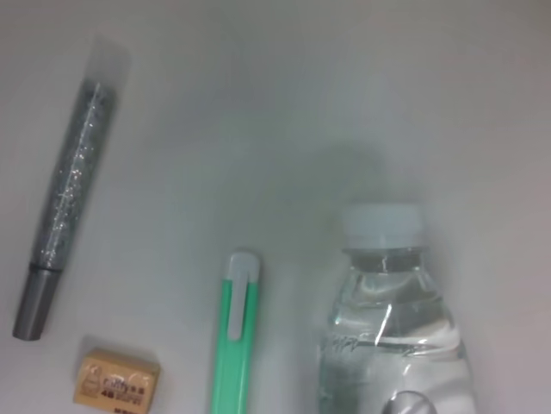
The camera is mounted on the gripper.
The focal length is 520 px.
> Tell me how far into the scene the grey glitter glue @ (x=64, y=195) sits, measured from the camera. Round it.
Approx. 9in
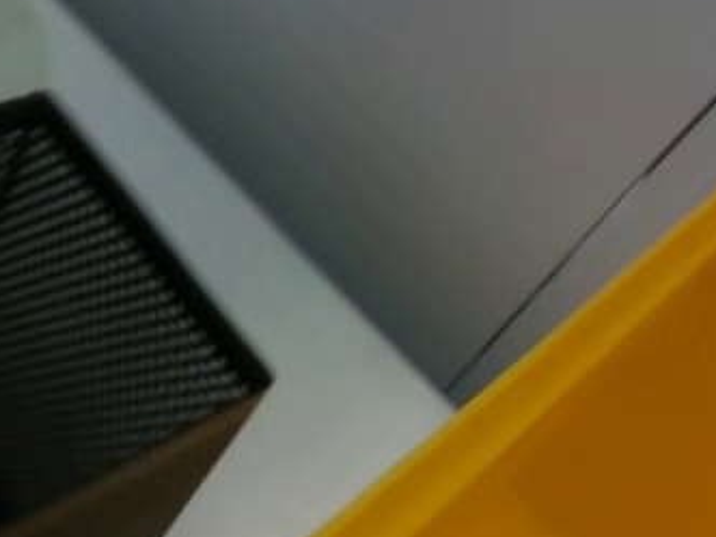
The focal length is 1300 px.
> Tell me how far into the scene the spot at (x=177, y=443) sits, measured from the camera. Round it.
Approx. 8in
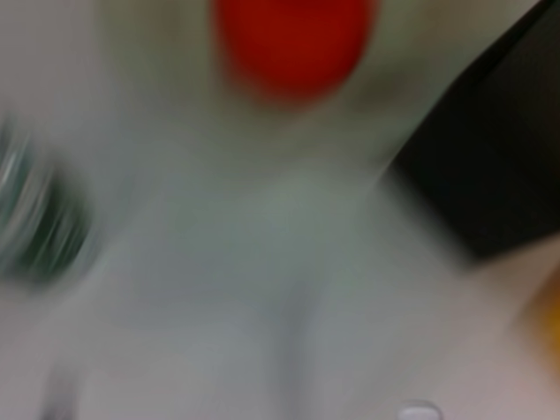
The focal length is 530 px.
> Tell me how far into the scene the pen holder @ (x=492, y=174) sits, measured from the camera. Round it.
Approx. 9in
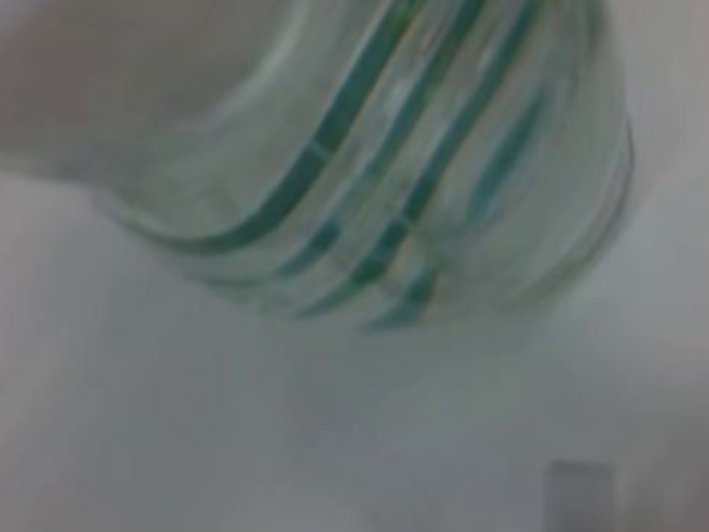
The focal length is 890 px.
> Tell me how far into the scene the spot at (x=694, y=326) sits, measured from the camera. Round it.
Approx. 8in
